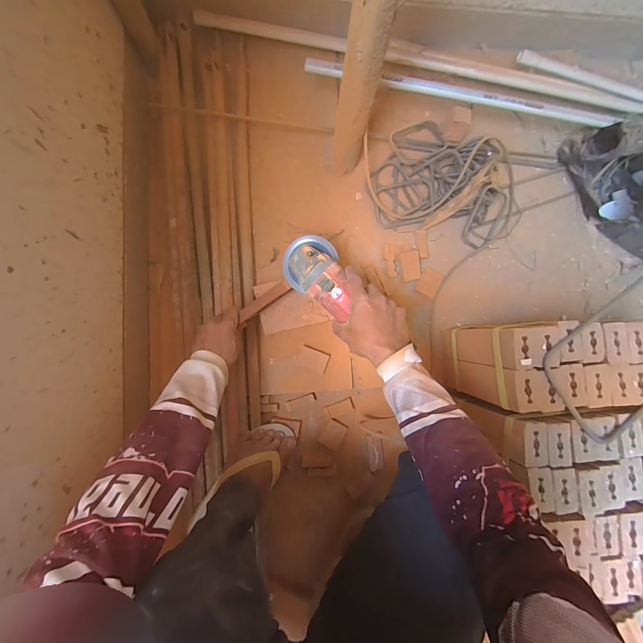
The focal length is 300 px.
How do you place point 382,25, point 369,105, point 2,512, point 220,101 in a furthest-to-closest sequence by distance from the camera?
point 220,101 > point 369,105 > point 382,25 > point 2,512

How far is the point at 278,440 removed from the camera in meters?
0.583

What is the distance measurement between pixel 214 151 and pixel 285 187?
6.15 inches

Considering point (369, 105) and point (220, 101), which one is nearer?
point (369, 105)

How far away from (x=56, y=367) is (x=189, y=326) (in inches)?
8.88

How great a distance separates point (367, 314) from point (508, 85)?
710mm

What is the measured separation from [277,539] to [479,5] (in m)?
1.197

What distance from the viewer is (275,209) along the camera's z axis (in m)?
0.656

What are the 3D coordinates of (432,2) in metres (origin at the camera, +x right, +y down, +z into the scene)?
(0.230, -0.660, 0.618)

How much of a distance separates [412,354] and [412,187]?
1.509 feet

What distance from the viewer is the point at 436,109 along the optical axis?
689 millimetres

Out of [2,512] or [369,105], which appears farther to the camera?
[369,105]

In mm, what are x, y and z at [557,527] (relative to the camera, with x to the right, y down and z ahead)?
(347, 304, 439)

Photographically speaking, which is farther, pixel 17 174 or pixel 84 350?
pixel 84 350

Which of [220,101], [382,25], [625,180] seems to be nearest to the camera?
[382,25]

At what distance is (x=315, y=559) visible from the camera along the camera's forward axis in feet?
2.060

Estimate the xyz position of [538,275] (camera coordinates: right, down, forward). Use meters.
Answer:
(0.518, -0.110, 0.711)

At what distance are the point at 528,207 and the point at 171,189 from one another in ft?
2.603

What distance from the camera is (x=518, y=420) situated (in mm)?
457

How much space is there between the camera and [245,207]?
0.634 m

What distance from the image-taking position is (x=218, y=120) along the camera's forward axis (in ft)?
2.003

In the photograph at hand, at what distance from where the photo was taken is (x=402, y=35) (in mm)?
668

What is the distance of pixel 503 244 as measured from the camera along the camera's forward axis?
2.278 ft
